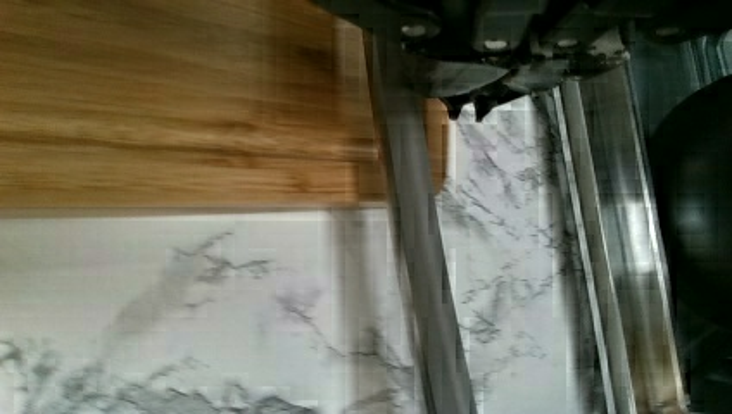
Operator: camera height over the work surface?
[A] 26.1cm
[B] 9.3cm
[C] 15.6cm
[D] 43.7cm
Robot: C
